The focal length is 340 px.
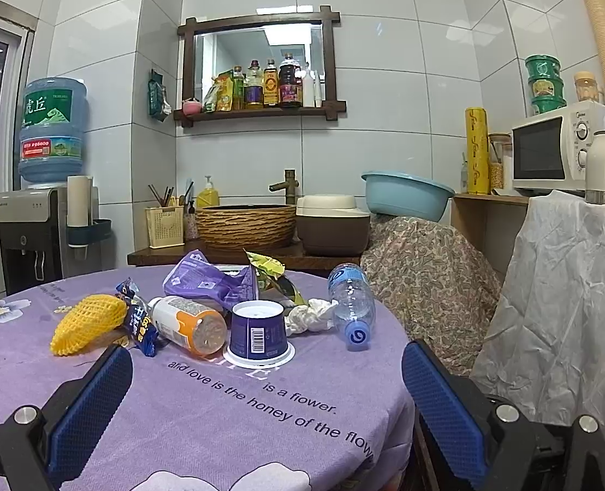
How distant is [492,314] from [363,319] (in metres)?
0.924

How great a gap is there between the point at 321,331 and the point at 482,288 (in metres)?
0.834

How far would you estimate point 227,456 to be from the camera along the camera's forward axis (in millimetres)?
223

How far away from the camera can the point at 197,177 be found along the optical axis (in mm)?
1467

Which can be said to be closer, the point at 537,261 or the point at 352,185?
the point at 537,261

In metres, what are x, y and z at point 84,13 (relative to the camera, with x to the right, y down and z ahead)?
(-0.914, -1.030, 0.962)

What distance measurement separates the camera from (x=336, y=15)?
50.45 inches

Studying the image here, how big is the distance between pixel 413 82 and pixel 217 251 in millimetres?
1147

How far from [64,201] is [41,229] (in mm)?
122

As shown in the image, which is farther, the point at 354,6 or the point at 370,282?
the point at 354,6

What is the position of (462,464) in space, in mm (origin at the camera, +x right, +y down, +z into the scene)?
(44, 57, 68)

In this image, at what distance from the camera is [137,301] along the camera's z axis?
0.407 metres

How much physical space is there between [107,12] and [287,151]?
3.393ft

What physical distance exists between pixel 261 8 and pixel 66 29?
0.928 metres

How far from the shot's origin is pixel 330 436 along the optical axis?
0.254 metres

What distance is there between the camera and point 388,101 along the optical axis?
1379 millimetres

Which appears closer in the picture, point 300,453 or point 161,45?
point 300,453

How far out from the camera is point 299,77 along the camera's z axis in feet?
4.246

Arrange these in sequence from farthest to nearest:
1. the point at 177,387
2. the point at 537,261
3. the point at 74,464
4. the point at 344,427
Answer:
the point at 537,261 → the point at 177,387 → the point at 344,427 → the point at 74,464

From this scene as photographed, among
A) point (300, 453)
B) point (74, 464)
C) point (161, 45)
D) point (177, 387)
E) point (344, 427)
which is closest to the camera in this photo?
point (74, 464)

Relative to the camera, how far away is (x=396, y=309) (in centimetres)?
100.3

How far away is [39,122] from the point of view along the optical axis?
0.811 metres

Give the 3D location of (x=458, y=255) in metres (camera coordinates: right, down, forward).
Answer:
(0.506, 0.031, 1.003)
